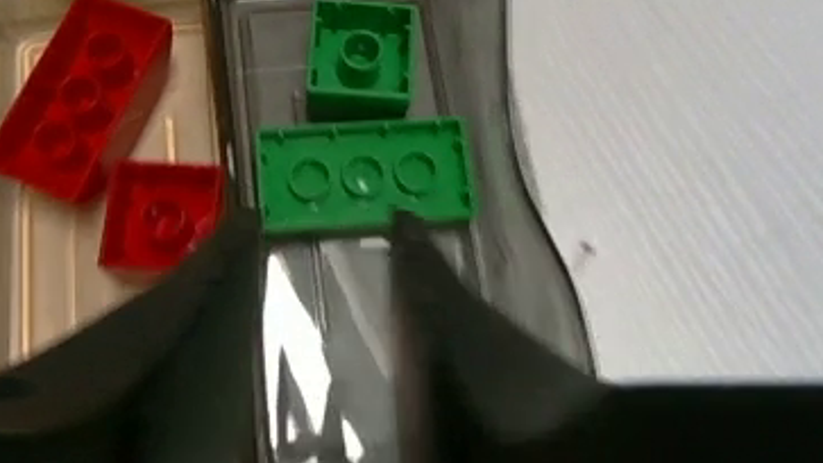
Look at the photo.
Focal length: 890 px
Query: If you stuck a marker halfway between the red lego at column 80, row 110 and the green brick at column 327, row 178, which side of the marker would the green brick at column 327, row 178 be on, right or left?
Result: Right.
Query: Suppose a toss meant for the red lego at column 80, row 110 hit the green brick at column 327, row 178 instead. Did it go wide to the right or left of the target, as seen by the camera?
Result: Right.
